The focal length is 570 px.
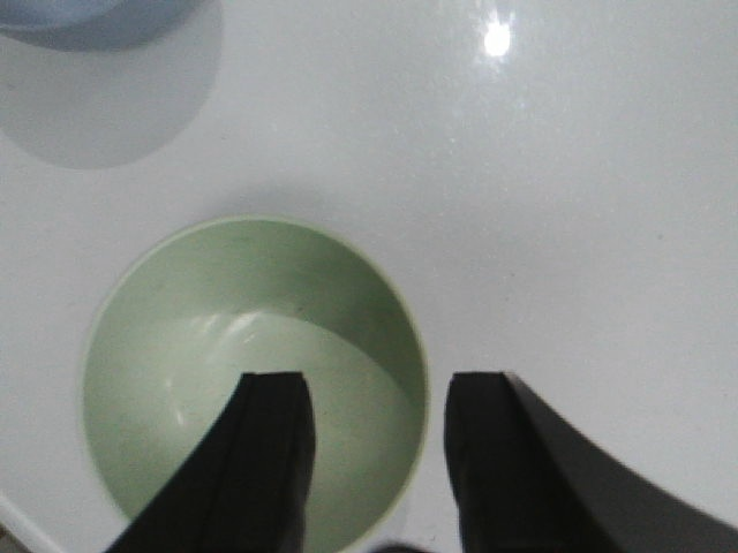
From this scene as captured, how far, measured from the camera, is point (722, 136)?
0.892 ft

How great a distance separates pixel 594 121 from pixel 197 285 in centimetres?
20.3

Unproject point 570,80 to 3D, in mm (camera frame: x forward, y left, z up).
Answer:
(282, -101, 90)

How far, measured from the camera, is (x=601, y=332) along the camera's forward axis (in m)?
0.263

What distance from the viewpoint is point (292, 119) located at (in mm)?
290

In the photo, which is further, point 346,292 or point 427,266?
point 427,266

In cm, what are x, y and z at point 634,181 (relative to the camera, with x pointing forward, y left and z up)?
(27.2, -12.8, 3.9)

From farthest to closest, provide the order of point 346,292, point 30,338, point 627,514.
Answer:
point 30,338 → point 346,292 → point 627,514

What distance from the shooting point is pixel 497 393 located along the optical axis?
104mm

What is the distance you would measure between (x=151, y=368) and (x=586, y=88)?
242 millimetres

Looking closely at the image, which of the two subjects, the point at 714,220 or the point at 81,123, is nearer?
the point at 714,220

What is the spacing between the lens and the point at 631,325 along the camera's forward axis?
262 millimetres

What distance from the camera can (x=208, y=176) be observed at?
290mm

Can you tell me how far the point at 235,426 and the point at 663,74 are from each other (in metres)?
0.276

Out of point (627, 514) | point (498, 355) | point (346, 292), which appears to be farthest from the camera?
point (498, 355)

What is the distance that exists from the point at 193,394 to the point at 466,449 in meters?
0.196

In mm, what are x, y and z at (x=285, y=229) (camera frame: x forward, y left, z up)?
(222, 31, 13)

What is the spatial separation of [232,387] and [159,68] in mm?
169

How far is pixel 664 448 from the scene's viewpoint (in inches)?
9.97

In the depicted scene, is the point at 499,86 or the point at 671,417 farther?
the point at 499,86

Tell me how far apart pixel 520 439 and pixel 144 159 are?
25.9 centimetres

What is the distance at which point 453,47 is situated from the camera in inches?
11.40

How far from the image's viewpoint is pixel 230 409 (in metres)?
0.098
